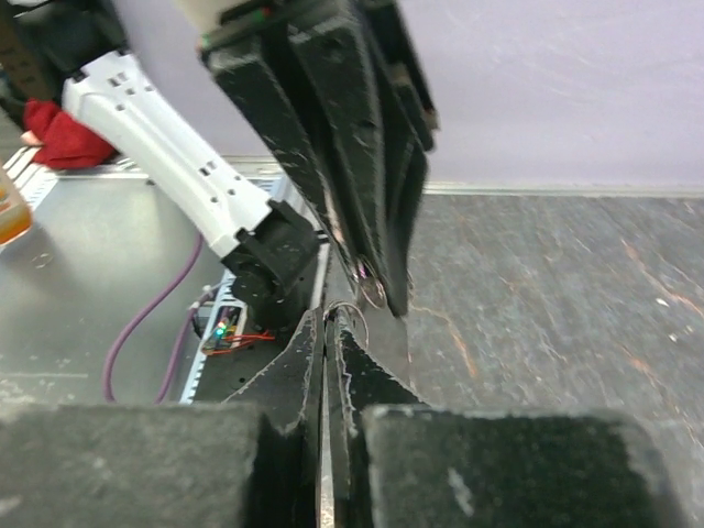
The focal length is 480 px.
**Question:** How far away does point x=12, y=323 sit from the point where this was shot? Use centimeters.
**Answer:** 55.7 cm

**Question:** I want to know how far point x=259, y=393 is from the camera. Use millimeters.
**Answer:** 82 mm

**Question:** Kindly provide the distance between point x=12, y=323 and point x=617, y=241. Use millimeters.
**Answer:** 754 mm

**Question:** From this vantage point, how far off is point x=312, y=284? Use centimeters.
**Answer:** 58.0 cm

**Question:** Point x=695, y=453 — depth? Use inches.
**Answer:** 16.9 in

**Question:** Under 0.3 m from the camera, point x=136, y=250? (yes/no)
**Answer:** no

